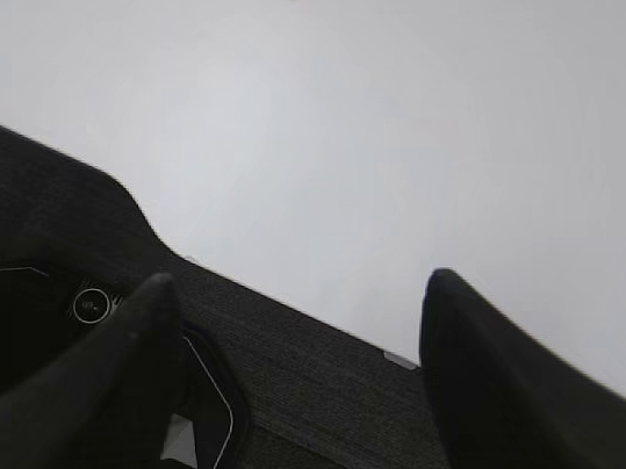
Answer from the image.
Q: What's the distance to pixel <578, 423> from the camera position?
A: It's roughly 0.070 meters from the lens.
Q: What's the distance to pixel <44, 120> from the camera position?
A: It's roughly 0.301 meters from the lens.
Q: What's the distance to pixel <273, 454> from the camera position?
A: It's roughly 0.965 meters from the lens.
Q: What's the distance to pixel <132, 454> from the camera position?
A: It's roughly 0.092 meters from the lens.
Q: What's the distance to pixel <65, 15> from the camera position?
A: It's roughly 0.310 meters from the lens.
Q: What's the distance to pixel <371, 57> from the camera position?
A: It's roughly 0.315 meters from the lens.
